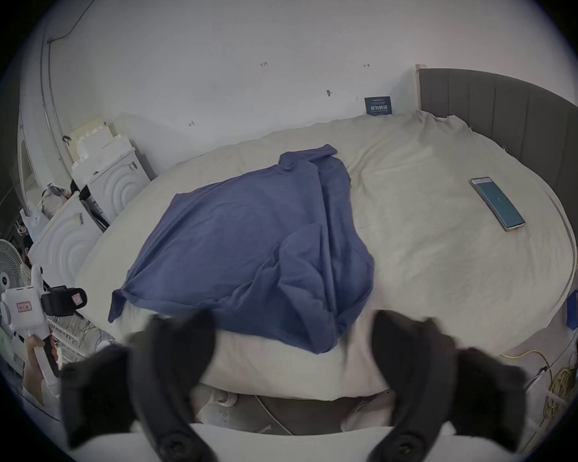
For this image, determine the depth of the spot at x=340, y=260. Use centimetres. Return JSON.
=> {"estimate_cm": 26}
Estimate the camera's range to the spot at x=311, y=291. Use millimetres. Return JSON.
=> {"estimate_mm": 220}
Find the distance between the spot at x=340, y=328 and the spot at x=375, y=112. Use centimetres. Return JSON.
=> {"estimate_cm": 126}
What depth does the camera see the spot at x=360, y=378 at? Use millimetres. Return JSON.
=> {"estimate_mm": 151}
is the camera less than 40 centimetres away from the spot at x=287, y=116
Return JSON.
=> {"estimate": false}
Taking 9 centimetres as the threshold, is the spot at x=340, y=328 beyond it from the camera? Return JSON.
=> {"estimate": true}
